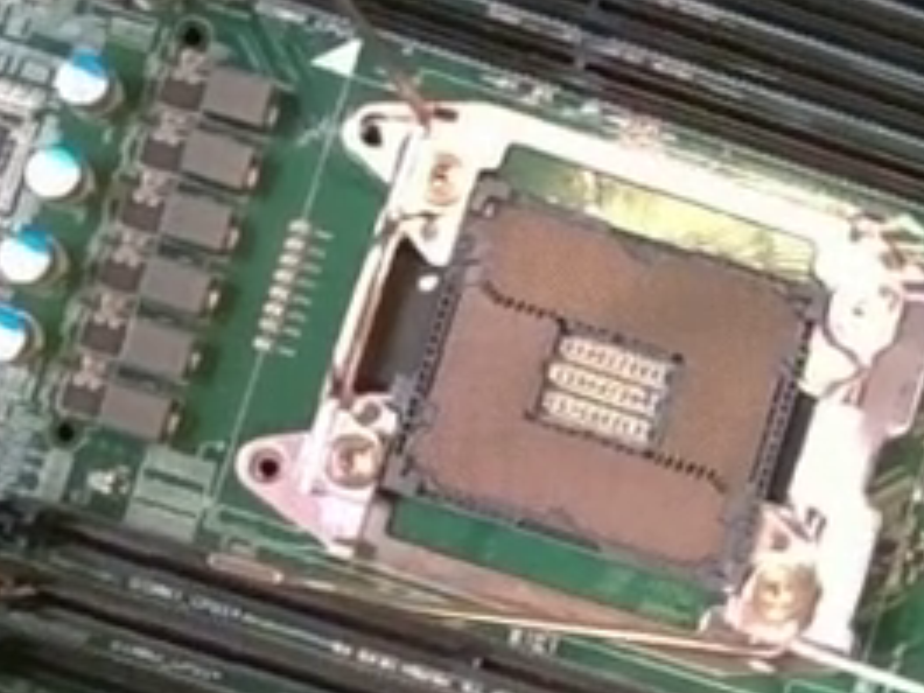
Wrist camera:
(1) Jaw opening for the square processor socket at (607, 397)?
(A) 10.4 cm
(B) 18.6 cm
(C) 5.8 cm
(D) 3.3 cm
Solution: C
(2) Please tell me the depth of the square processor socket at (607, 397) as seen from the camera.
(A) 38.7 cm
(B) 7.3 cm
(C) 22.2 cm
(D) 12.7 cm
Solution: C
